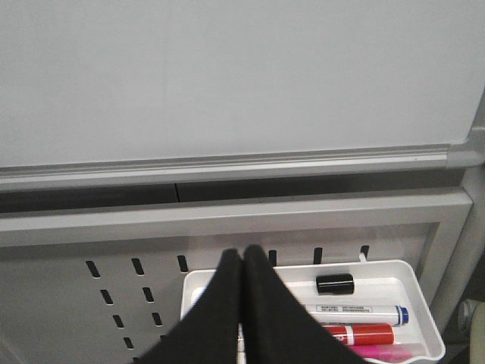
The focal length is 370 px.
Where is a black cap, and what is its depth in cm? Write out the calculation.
Position in the image: (335, 283)
Endpoints: (316, 285), (354, 283)
Span in the image = sqrt((354 - 316)**2 + (285 - 283)**2) = 38 px
True span ~ 3.4 cm
Distance = focal length * true span / span in the image = 370 * 3.4 / 38 = 33.1 cm
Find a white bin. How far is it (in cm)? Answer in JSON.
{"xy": [402, 273], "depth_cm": 33.3}
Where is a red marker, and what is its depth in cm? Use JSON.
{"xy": [364, 334], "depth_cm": 29.9}
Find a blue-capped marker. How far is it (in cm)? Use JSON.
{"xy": [364, 312], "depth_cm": 31.1}
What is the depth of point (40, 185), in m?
0.294
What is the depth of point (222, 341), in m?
0.067
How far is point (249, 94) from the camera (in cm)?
27.4
